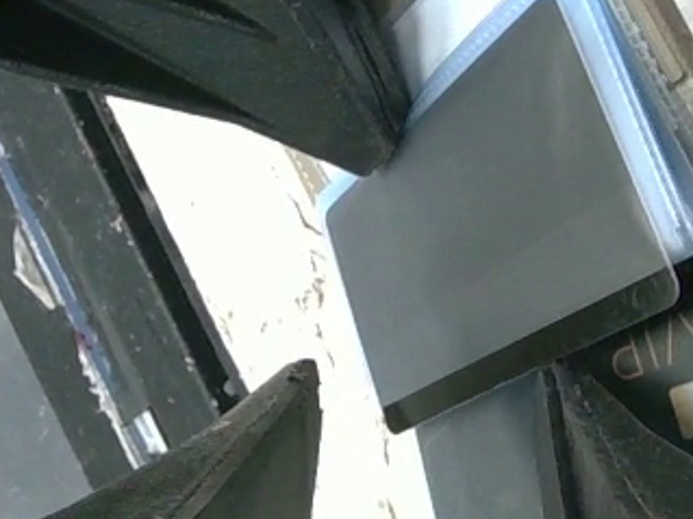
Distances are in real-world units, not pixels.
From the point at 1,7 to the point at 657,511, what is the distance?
0.134 meters

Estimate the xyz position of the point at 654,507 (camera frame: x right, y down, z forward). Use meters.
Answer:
(0.030, 0.024, 0.079)

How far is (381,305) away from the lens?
0.606 ft

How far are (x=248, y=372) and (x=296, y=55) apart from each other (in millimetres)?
134

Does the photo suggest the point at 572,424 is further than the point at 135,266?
No

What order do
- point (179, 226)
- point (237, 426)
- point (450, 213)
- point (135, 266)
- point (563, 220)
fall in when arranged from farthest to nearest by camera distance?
point (135, 266)
point (179, 226)
point (450, 213)
point (563, 220)
point (237, 426)

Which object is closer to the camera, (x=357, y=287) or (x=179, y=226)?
(x=357, y=287)

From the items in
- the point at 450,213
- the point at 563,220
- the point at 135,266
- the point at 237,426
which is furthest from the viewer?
the point at 135,266

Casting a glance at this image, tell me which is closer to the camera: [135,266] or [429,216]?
[429,216]

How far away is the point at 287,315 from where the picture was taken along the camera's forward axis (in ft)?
0.778

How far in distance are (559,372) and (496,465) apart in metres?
0.035

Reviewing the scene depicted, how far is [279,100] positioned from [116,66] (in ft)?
0.096

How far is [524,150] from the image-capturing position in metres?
0.143

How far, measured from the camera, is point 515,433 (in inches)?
6.46

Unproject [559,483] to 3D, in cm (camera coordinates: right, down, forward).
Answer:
(3.3, 3.5, 13.0)

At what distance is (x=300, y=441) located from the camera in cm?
13.5

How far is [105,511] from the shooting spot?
8.8cm

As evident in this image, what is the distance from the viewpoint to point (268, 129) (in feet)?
0.545

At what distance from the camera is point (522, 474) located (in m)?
0.164

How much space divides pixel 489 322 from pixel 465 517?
0.050 meters

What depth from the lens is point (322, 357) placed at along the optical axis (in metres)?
0.232

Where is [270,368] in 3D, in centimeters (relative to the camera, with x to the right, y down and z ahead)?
(-2.1, 3.2, 25.2)

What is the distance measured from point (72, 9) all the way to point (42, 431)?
0.290m
